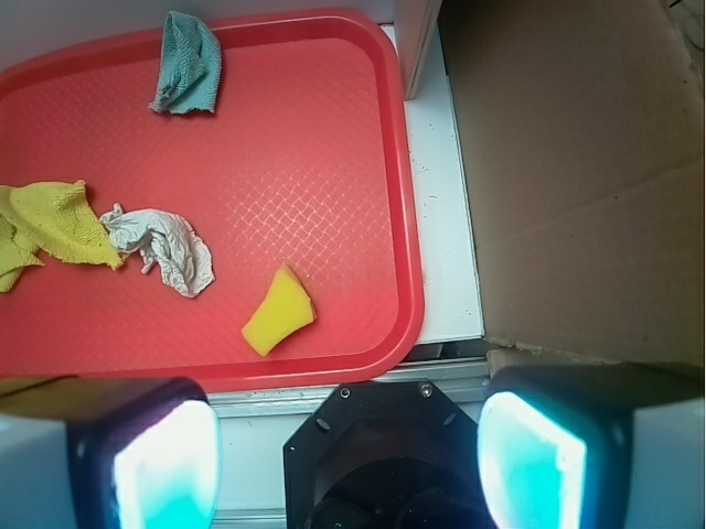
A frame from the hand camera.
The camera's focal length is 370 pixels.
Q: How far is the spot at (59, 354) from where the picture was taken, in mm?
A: It's 313 millimeters away.
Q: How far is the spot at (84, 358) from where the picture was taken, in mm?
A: It's 312 millimeters away.
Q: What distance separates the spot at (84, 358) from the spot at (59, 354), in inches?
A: Around 1.0 inches, point to point.
